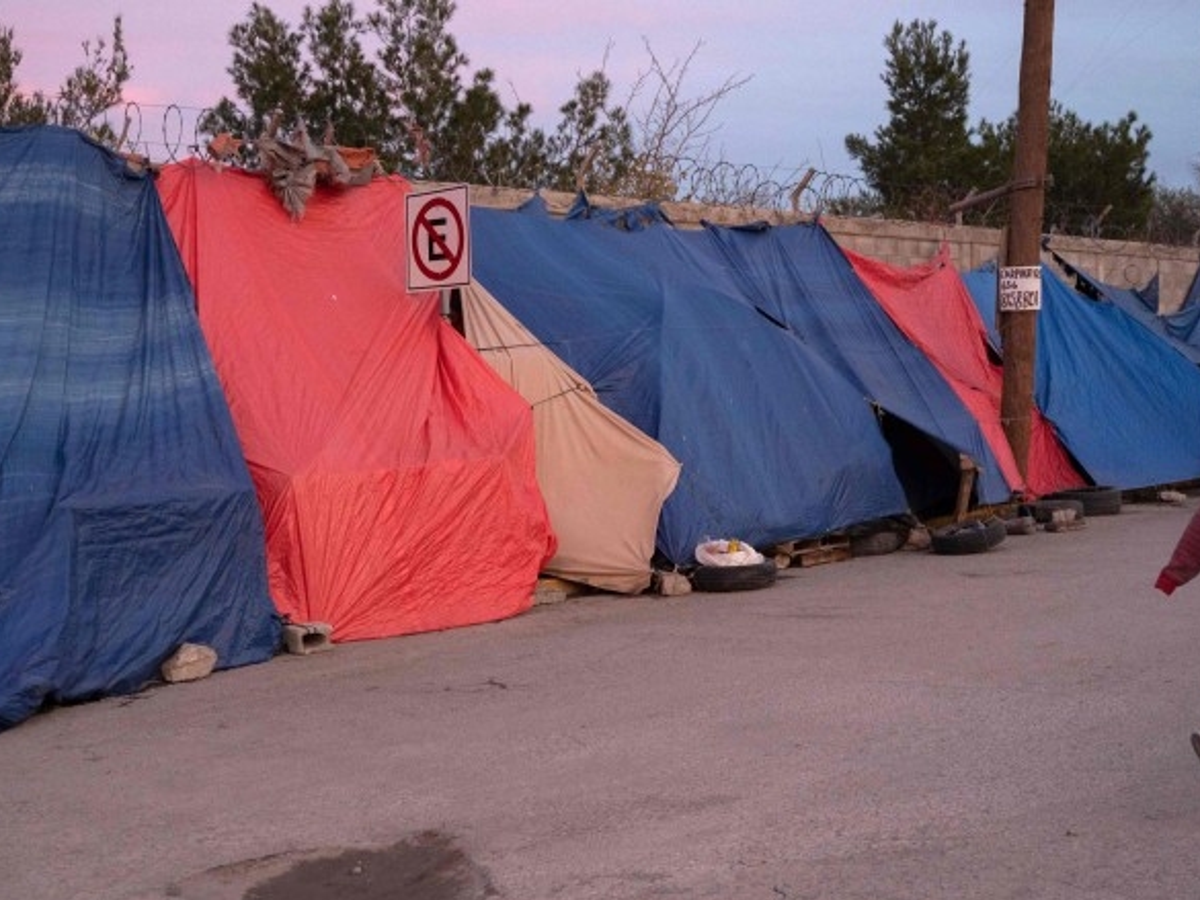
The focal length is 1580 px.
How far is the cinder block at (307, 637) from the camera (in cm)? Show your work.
Edges: (283, 640), (331, 639)
True size ≈ 29.4 cm
Size in pixels = √((331 − 283)² + (640 − 639)²) = 48 px
Distance from the camera = focal length × true size ÷ size in pixels = 1580 × 29.4 ÷ 48 = 967.8 cm
